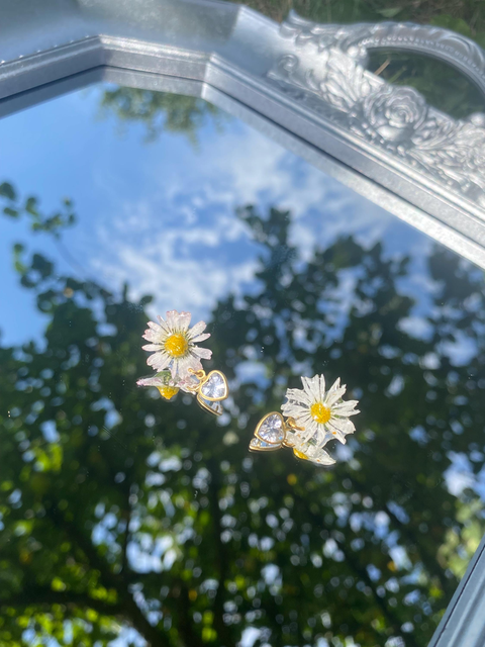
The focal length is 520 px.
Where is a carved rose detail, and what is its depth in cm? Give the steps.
Pixel: (393, 113)
Edge pixels: (358, 112), (426, 110)
Size in the image = √((426 − 358)² + (112 − 110)²) = 68 px
Real size ≈ 1.8 cm
Distance = focal length × real size ÷ size in the image = 520 × 1.8 ÷ 68 = 13.8 cm
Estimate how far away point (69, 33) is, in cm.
14.4
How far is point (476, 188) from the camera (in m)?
0.135
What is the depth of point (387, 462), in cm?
12.1
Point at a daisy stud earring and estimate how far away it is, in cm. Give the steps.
Pixel: (307, 422)
Edge pixels: (250, 449), (356, 400)
Size in the image = √((356 − 250)² + (449 − 400)²) = 117 px
Real size ≈ 2.6 cm
Distance = focal length × real size ÷ size in the image = 520 × 2.6 ÷ 117 = 11.6 cm
